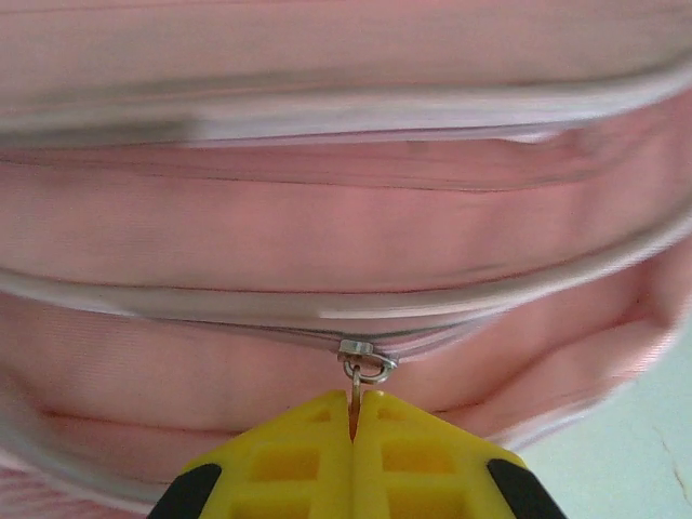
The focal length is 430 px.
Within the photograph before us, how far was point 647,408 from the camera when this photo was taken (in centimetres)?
20.8

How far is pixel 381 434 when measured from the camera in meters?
0.073

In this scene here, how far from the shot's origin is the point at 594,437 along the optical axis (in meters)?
0.201

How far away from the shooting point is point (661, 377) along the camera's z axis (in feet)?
0.695

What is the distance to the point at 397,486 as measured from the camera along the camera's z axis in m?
0.060

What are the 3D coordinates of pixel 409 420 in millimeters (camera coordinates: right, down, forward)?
(11, 29, 77)

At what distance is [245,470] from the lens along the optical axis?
0.063 m

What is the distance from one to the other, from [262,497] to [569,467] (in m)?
0.191

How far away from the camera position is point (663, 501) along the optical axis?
0.204 metres

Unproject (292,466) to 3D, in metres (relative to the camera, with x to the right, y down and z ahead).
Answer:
(-0.009, 0.036, 0.073)

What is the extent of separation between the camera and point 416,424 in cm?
7.6

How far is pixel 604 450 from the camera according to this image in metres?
0.201

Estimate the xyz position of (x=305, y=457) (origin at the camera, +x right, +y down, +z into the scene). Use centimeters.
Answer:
(-0.7, 3.4, 7.2)
